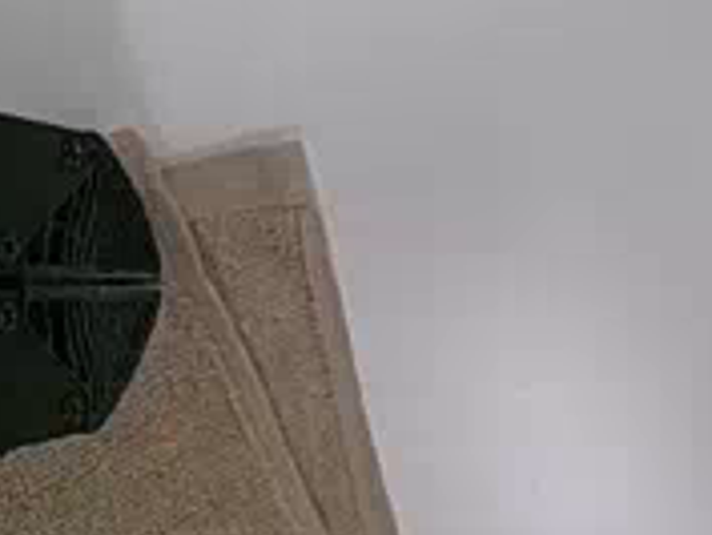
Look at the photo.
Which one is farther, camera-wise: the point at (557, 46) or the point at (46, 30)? point at (557, 46)
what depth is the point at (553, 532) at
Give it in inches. 12.5
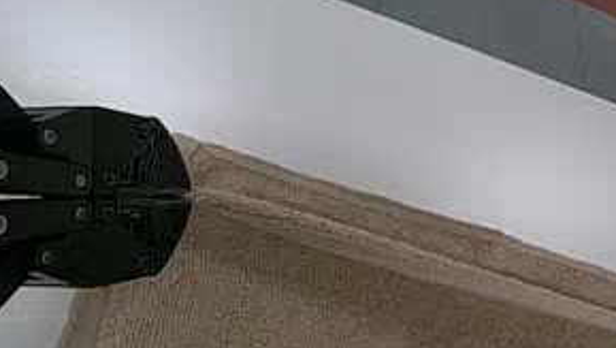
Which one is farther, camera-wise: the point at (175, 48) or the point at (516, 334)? point at (175, 48)
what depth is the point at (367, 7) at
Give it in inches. 63.7
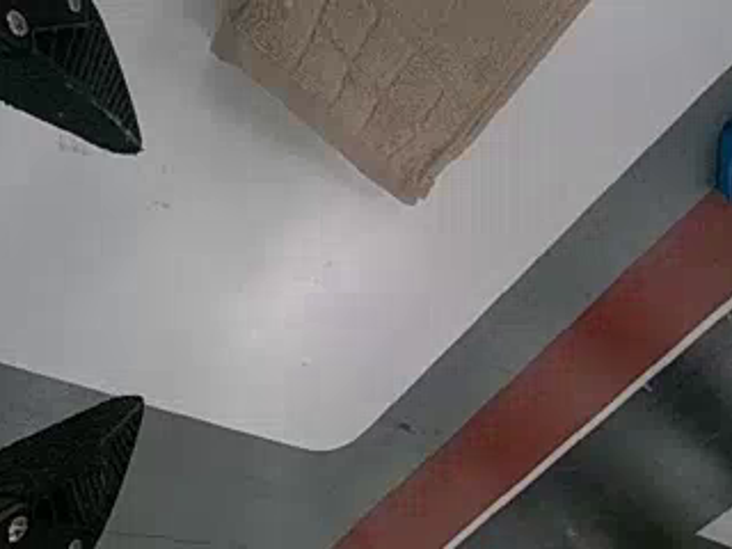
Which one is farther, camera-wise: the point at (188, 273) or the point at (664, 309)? point at (664, 309)
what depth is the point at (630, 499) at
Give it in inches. 142.9
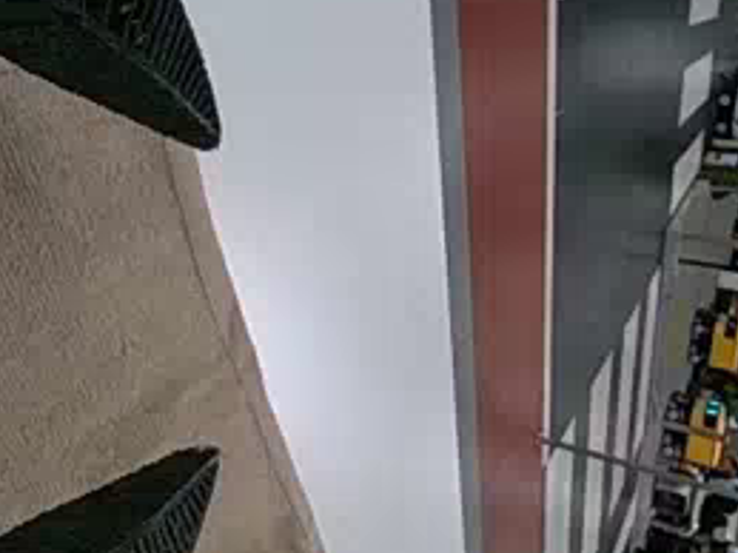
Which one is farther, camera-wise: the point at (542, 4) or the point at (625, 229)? point at (625, 229)
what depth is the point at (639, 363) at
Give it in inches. 229.0
